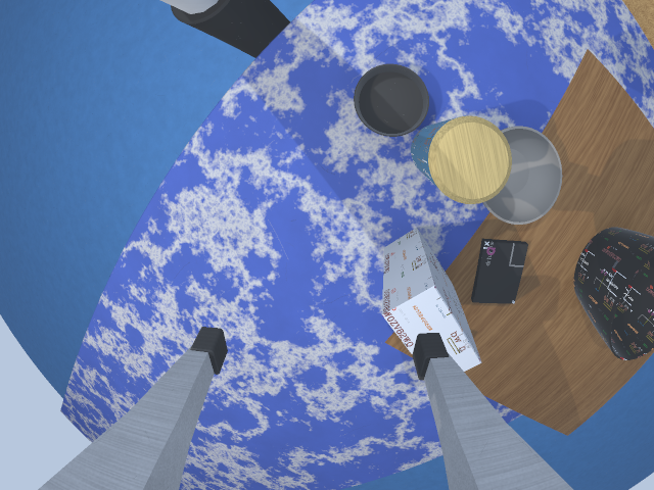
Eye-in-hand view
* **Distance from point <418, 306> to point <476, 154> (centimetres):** 10.3
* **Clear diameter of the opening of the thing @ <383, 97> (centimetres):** 6.6
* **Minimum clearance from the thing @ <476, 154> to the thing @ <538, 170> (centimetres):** 0.6
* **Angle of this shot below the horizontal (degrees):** 68
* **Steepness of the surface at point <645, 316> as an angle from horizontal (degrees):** 84
